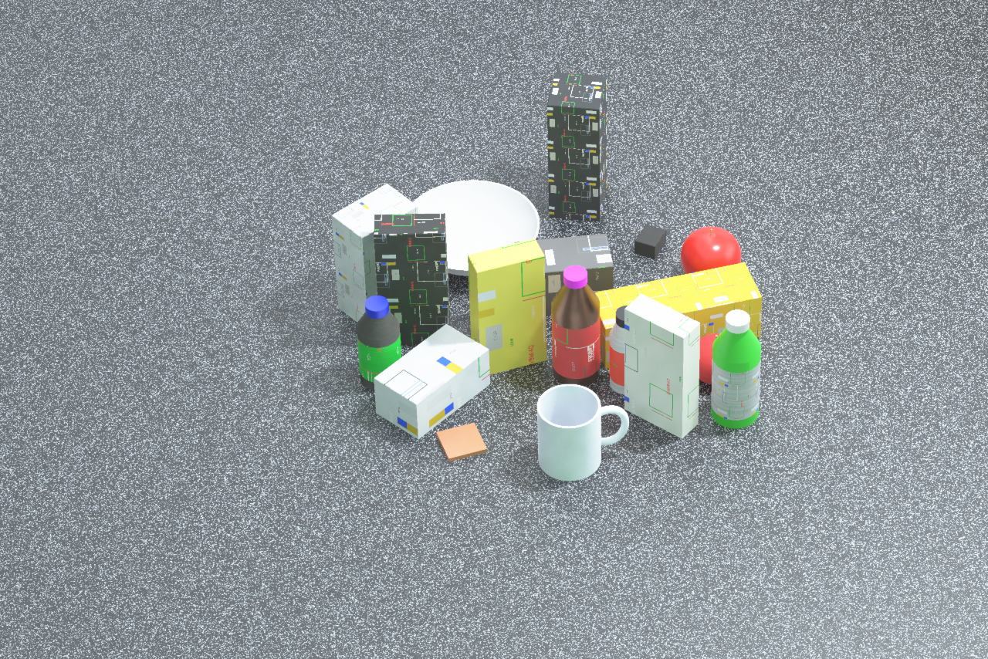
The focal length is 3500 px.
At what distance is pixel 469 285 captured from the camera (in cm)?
445.9

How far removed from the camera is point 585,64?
500.0cm

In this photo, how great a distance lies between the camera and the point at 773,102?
16.164 ft

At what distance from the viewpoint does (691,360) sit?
4.358m

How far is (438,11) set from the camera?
16.735 feet

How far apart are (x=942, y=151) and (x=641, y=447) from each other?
0.720 meters

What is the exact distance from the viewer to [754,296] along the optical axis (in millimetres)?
4521

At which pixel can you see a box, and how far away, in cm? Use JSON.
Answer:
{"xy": [509, 304], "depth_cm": 445.7}

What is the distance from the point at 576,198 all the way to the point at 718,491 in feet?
1.801

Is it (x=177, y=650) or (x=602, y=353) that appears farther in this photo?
(x=602, y=353)

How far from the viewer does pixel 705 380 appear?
14.701 feet

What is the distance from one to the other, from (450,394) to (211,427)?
309 millimetres

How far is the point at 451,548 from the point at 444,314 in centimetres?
37.3

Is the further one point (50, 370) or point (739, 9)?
point (739, 9)

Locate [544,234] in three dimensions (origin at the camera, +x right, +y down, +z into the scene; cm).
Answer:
(6.8, -12.8, 472.9)

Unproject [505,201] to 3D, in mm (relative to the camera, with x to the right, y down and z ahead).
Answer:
(16, -173, 4739)

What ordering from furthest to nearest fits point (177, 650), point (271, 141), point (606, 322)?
point (271, 141), point (606, 322), point (177, 650)

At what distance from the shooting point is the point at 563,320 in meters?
4.435
